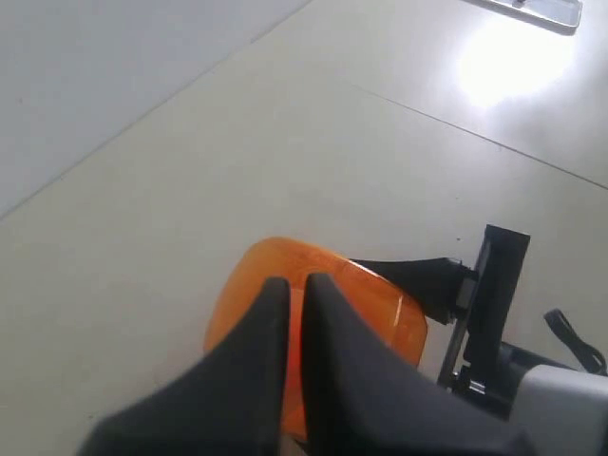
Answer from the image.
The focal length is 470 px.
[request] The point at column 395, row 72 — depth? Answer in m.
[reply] 0.587 m.
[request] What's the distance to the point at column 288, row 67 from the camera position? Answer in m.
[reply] 0.575 m.
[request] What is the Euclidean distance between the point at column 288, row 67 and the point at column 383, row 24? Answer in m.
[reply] 0.182 m.
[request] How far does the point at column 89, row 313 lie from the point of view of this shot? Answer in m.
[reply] 0.357 m.
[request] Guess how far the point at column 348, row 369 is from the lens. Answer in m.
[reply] 0.073 m.
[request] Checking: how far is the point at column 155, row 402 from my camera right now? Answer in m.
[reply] 0.061 m.
